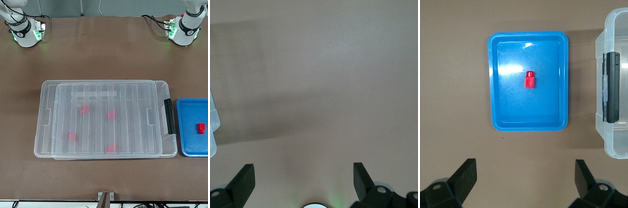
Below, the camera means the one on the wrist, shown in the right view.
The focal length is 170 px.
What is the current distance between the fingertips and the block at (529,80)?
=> Around 419 mm
